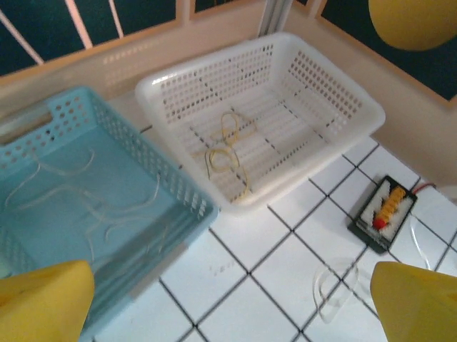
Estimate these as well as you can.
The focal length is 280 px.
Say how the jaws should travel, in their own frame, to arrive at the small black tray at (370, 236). 8.9 in right, 8.5 in down and 11.3 in forward
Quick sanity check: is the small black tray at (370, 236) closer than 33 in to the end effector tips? yes
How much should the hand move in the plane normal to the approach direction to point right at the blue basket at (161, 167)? 3.8 in left and 3.9 in down
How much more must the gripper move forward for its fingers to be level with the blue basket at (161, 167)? 11.6 in
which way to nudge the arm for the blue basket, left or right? left
